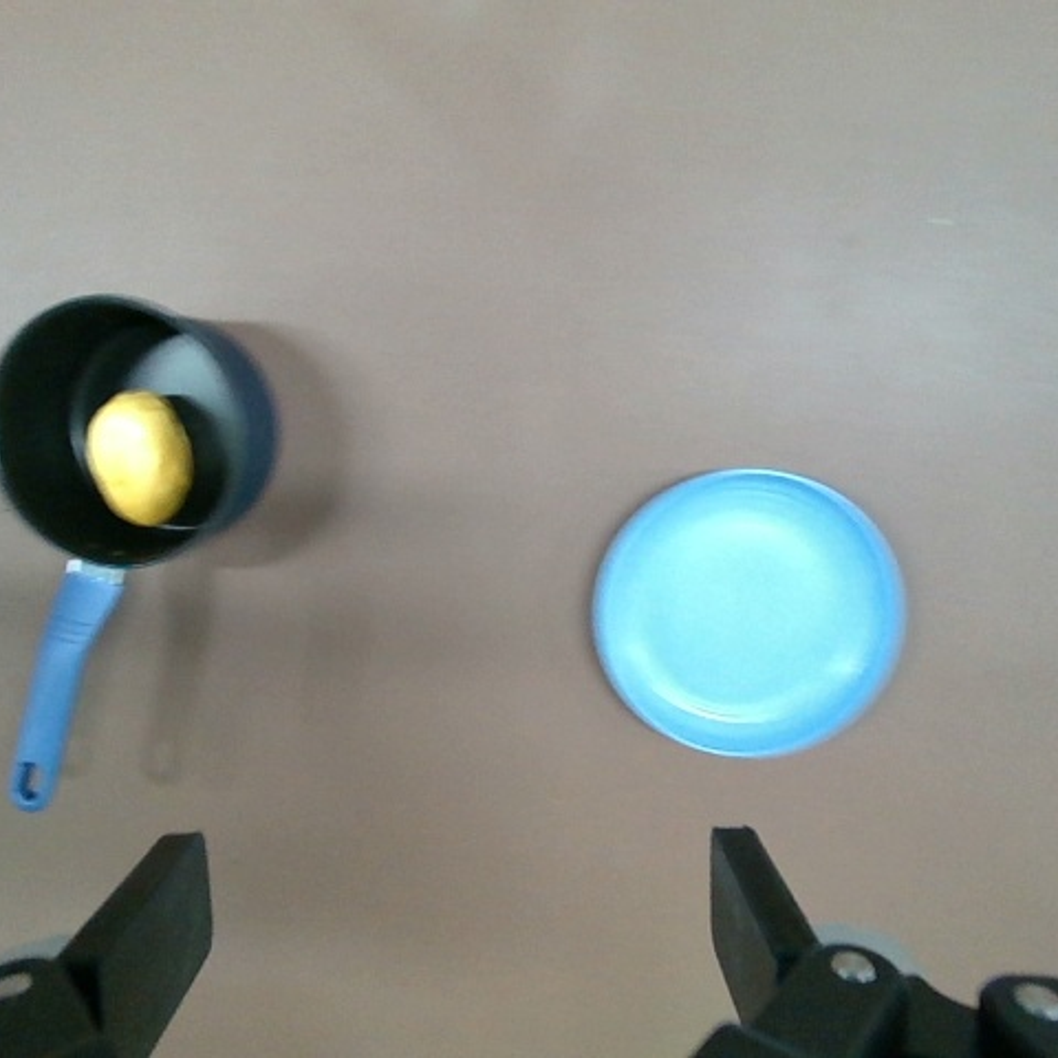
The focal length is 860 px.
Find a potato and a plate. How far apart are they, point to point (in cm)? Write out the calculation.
Potato: at (139, 459), depth ≈ 56.5 cm
Plate: at (748, 611), depth ≈ 58.2 cm
Gap in the image plane ≈ 42.1 cm
Depth gap = 58.2 − 56.5 = 1.7 cm
Distance = √(gap in the image plane² + depth gap²) = √(42.1² + 1.7²) = 42.1 cm
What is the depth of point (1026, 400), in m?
0.550
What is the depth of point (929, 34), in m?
0.522
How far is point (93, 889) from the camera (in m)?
0.678
